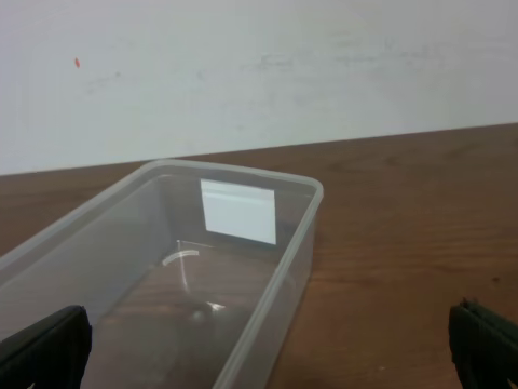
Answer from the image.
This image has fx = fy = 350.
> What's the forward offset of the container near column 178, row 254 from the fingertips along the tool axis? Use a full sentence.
The remaining forward travel before the fingers are even with the container near column 178, row 254 is 244 mm.
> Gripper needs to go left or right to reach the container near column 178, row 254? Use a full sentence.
For alignment with the container near column 178, row 254, the direction of travel is left.
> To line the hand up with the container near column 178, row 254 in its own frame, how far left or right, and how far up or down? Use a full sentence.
Aligning the claw with the container near column 178, row 254 in gripper coordinates takes 112 mm to the left and 154 mm down.
